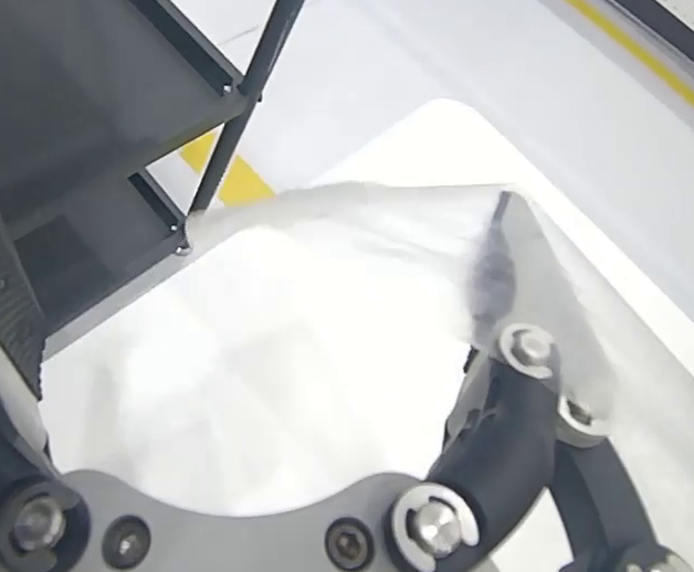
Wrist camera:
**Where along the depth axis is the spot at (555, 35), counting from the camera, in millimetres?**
1724

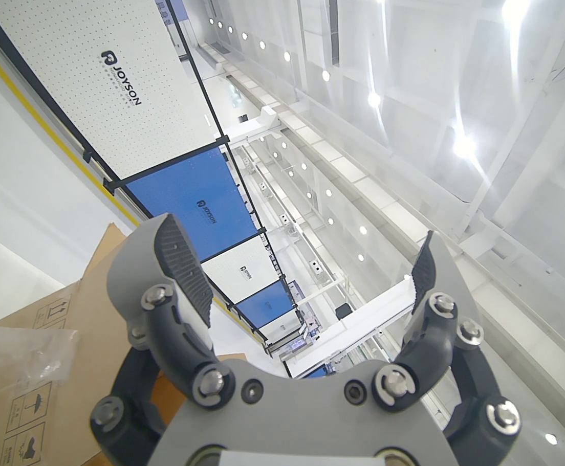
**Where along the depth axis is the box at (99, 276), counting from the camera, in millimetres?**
335

